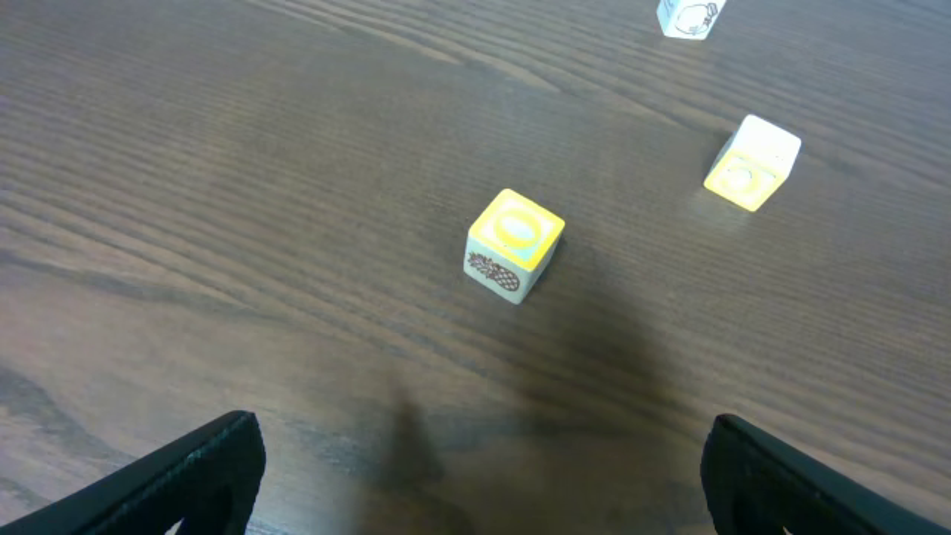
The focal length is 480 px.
How far must I push the gripper forward so the fingertips line up with the block at (516, 229), in centimeters? -> Close to 10.8 cm.
What two moves in the plane perpendicular to the gripper's axis would put the TCP in line with the block at (516, 229), in centimeters? -> About 1.5 cm to the right and 0.2 cm up.
